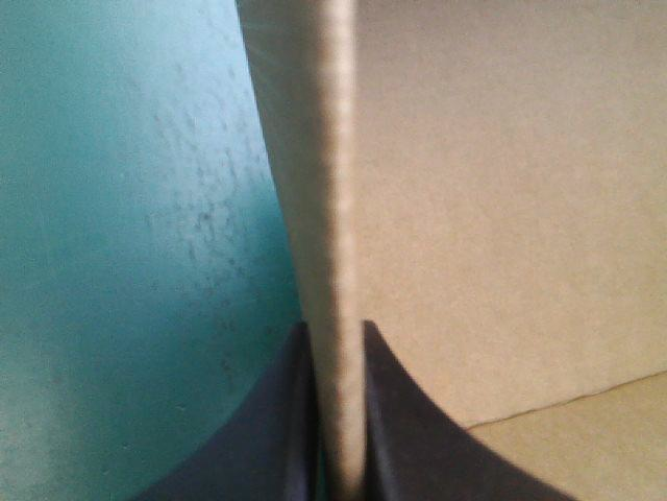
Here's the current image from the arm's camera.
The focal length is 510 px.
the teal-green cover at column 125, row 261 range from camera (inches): 10.3
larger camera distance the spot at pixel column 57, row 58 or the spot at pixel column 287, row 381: spot at pixel column 57, row 58
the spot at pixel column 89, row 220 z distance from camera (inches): 10.4
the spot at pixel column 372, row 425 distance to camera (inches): 3.0
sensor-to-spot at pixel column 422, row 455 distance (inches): 2.6
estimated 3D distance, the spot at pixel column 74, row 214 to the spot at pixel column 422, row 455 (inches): 9.6
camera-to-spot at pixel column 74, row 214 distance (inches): 10.3
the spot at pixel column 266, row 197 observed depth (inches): 11.2
